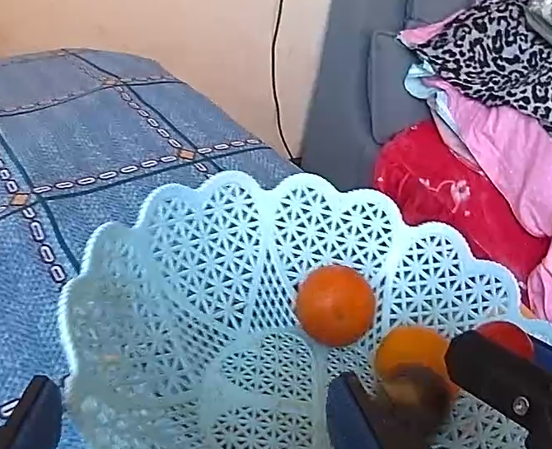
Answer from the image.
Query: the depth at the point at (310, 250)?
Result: The camera is 0.268m from the point at (310, 250).
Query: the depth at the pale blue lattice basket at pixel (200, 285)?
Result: The camera is 0.234m from the pale blue lattice basket at pixel (200, 285).
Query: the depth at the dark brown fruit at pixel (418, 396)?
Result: The camera is 0.203m from the dark brown fruit at pixel (418, 396).
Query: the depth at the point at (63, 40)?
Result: The camera is 1.027m from the point at (63, 40).
